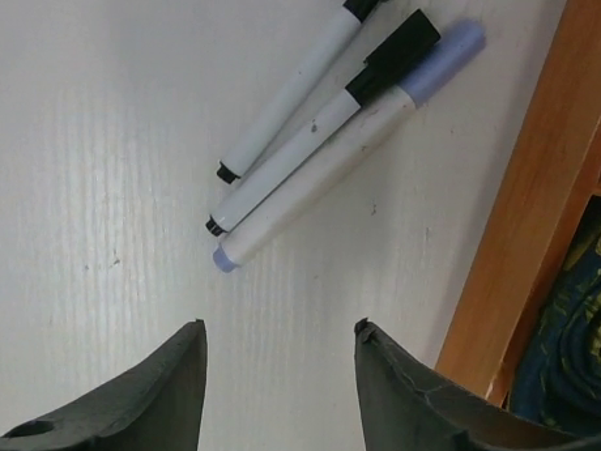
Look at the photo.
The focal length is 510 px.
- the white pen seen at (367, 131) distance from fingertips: 8 cm
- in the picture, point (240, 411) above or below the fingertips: below
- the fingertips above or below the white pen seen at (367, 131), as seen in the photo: below
